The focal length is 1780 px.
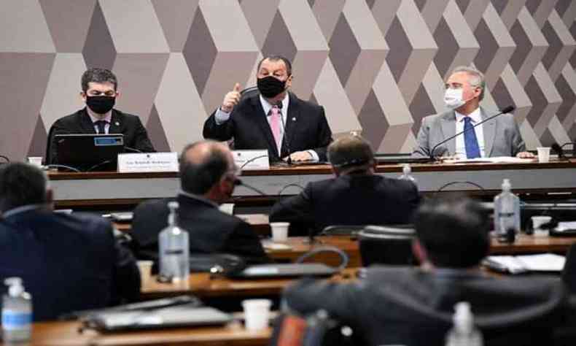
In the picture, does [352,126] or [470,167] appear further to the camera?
[352,126]

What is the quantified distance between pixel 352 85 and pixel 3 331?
400 inches

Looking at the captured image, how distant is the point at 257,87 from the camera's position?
12331 millimetres

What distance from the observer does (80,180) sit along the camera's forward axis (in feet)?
34.3

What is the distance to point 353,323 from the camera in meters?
4.45

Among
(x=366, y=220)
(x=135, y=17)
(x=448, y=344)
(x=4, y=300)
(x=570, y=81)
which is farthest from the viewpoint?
(x=570, y=81)

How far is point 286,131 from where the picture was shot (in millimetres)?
12291

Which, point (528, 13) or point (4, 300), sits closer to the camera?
point (4, 300)

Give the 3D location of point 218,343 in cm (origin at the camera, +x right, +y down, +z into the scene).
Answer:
(-18, 44, 465)

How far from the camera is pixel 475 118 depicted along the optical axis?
1279cm

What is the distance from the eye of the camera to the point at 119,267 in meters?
5.87

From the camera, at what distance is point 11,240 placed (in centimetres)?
562

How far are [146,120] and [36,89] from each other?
94 cm

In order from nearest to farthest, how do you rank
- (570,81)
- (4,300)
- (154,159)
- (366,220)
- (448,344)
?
(448,344)
(4,300)
(366,220)
(154,159)
(570,81)

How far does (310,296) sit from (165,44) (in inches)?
370

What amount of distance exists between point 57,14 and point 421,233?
922cm

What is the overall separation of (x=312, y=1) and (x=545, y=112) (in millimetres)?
2745

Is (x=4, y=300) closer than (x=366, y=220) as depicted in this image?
Yes

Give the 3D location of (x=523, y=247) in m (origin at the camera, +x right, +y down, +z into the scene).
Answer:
(0.99, 0.31, 7.51)

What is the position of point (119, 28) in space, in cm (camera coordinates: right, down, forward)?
(-128, -110, 1359)

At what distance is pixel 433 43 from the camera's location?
15.3 metres

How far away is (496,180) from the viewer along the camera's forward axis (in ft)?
36.8

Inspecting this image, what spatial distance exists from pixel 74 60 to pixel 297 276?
7.60 meters
